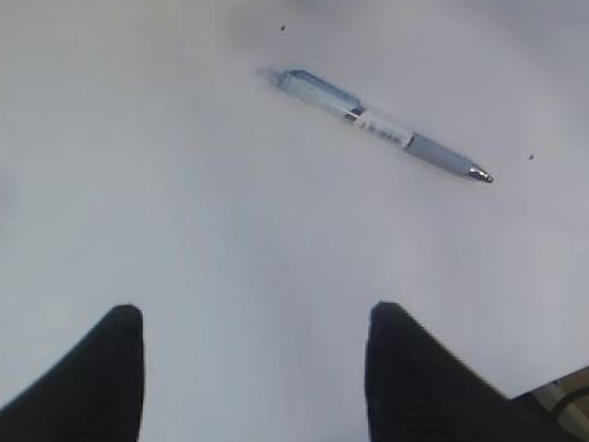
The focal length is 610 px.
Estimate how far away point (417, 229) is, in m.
0.362
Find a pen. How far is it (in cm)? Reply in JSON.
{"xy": [298, 83], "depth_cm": 35.6}
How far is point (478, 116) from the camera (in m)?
0.370
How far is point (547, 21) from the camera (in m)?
0.378
